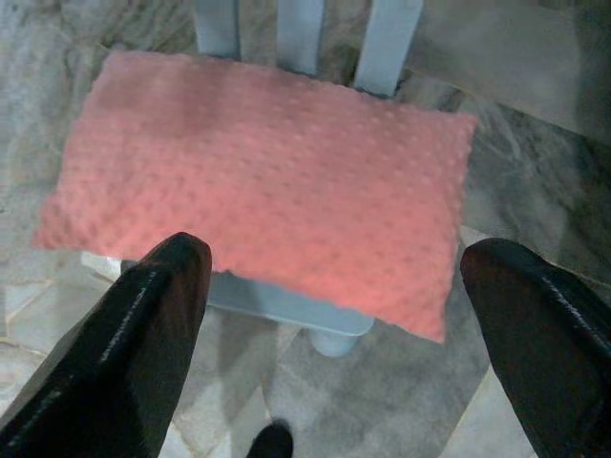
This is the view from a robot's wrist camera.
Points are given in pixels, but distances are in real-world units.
[request] How much distance lies between point 300,377 and point 96,316, point to point?
[reply] 65.7 cm
[request] Quick one: point 403,372 nearer the lens than point 559,414? Answer yes or no.
[reply] no
[request] What's the z-distance of point 21,32 from the camera?
[reply] 85.9 cm
